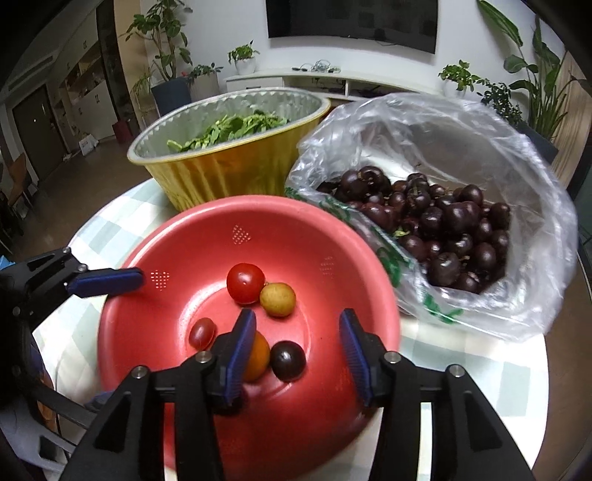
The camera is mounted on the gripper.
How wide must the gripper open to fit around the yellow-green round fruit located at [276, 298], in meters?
Just about 0.026 m.

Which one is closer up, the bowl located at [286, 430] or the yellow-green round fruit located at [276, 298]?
The bowl is nearer.

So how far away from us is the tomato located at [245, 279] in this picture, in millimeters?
Approximately 166 mm.

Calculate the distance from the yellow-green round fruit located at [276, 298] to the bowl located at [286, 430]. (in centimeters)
Around 9.0 cm, point to point.

